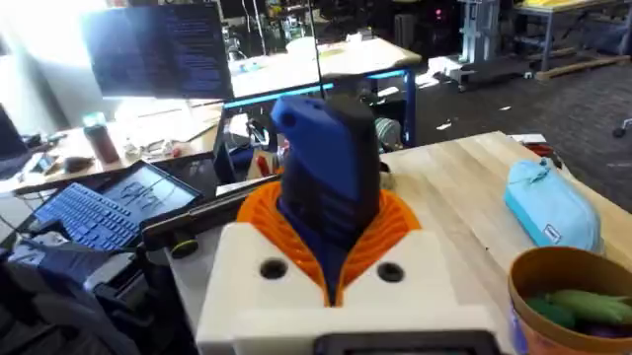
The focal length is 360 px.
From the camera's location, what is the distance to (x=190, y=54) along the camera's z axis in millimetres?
1387

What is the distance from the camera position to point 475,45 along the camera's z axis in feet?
13.131

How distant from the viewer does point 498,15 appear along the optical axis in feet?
12.608

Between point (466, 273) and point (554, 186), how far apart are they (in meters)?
0.213

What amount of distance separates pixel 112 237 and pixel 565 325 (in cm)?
84.4

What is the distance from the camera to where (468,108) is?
3.367m

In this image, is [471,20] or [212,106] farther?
[471,20]

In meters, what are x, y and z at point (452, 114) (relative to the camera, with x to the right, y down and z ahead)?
(1.209, -0.527, 3.299)

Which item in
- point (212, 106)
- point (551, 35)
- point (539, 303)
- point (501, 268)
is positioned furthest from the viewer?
point (551, 35)

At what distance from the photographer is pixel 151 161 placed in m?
1.415

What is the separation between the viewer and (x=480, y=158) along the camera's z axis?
0.883 meters

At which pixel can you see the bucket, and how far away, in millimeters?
[563,286], 472 millimeters

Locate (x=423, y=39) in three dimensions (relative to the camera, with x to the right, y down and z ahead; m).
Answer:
(1.283, -1.658, 4.506)

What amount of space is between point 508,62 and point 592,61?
2.814 ft

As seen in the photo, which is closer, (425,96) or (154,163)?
(154,163)

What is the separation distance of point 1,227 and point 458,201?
282.0cm

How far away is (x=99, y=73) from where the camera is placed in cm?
152.7

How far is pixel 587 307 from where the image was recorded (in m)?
0.412
